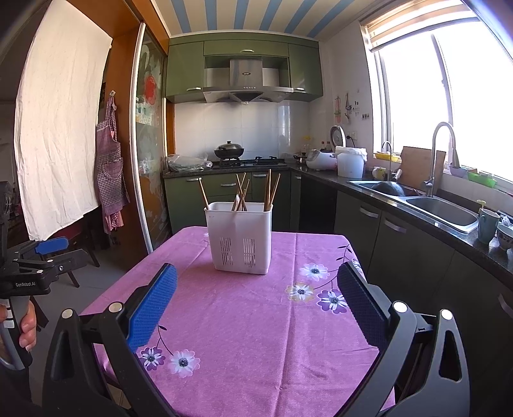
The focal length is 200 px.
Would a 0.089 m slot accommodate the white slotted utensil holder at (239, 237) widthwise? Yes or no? No
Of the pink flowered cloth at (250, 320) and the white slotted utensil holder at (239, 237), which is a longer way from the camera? The white slotted utensil holder
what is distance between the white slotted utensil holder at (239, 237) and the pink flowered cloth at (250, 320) 17.6 cm
